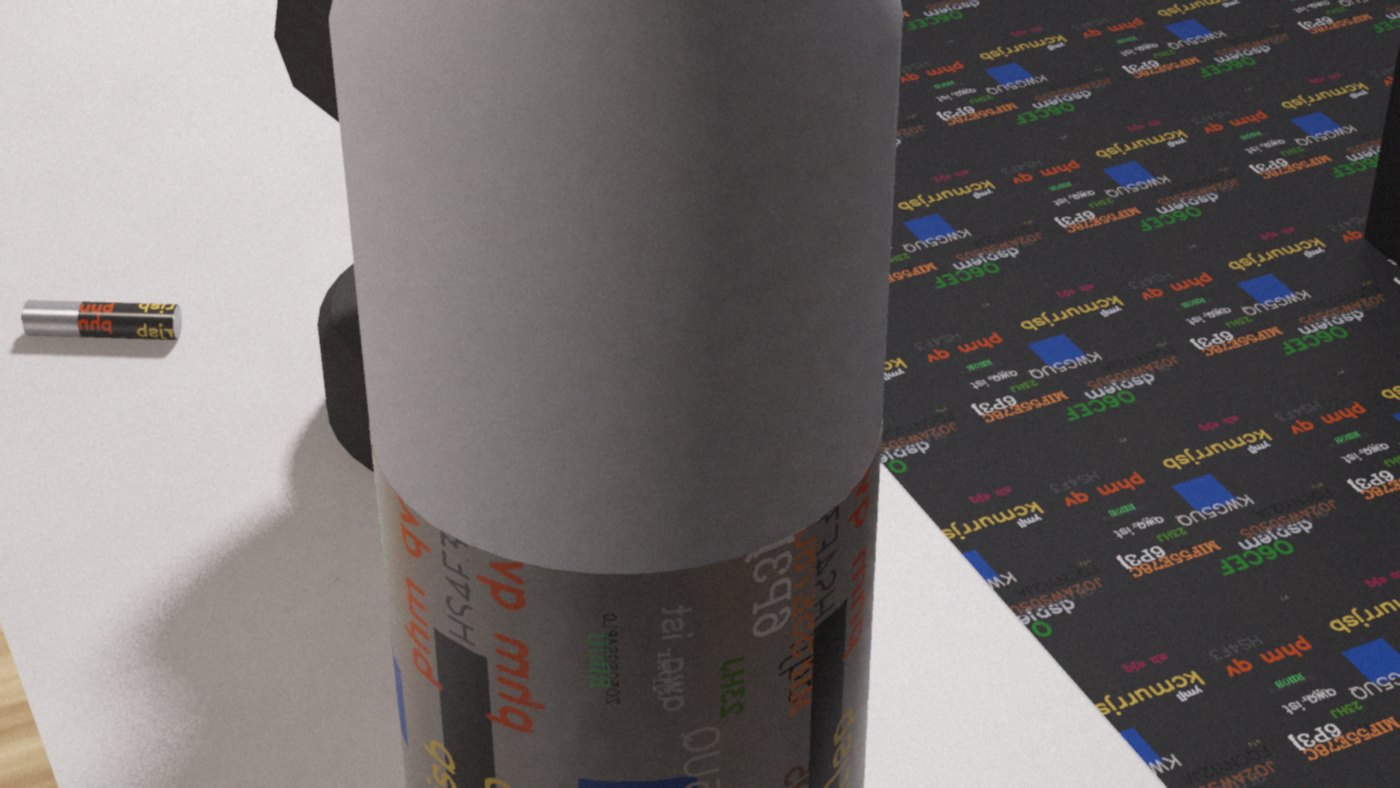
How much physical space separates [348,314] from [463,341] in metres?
0.297

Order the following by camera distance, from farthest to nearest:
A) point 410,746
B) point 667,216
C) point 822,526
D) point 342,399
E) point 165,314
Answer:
point 165,314 → point 342,399 → point 410,746 → point 822,526 → point 667,216

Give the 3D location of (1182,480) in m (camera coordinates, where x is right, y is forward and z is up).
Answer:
(0.408, 2.100, -0.073)

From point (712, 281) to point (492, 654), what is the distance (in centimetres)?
8.4

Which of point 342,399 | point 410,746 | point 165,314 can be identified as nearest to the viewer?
point 410,746

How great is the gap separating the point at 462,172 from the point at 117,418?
1.168 ft

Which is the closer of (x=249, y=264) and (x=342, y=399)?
(x=342, y=399)

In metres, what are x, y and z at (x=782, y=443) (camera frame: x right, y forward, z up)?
(0.013, 0.388, -0.008)

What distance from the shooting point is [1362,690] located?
1.890 metres

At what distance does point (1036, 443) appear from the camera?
2.142 m

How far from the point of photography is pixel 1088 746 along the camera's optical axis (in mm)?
581

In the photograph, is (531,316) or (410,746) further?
(410,746)

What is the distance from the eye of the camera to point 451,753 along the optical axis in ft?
1.421

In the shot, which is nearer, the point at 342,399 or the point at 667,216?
the point at 667,216

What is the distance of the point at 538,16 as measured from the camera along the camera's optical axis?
346 mm

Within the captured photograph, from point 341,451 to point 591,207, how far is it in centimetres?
33.4

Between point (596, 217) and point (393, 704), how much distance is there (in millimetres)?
266

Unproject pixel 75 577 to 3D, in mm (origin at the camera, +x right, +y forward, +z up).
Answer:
(-159, 632, -47)

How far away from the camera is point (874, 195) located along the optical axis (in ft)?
1.249

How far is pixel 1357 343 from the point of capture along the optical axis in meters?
2.262

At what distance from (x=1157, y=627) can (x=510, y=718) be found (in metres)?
1.586

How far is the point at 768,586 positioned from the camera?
40.3 centimetres

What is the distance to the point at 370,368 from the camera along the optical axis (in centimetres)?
40.4
